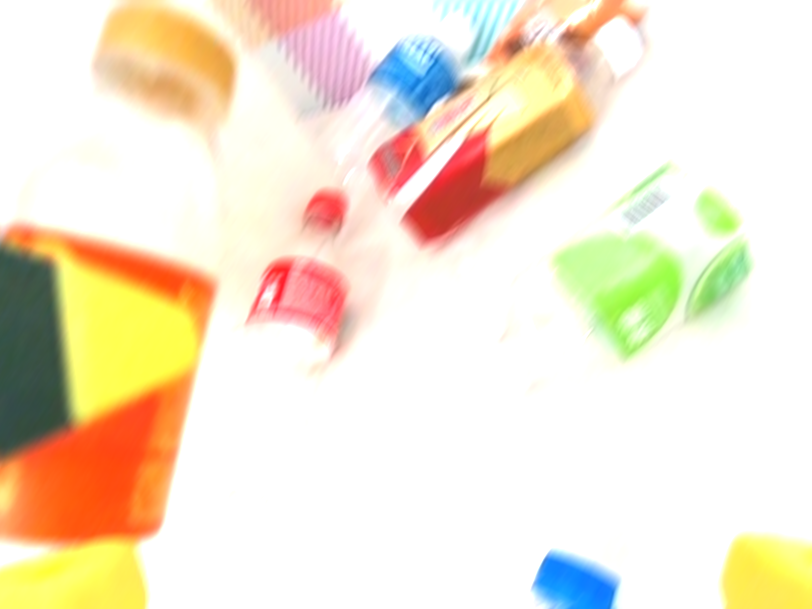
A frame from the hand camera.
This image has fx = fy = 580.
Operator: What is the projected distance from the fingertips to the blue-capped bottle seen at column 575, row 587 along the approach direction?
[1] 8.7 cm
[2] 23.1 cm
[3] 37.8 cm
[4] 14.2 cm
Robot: 1
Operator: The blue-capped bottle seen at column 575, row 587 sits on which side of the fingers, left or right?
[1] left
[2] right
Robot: 2
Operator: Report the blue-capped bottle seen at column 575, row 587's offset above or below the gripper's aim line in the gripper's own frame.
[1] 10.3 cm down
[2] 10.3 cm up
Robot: 1
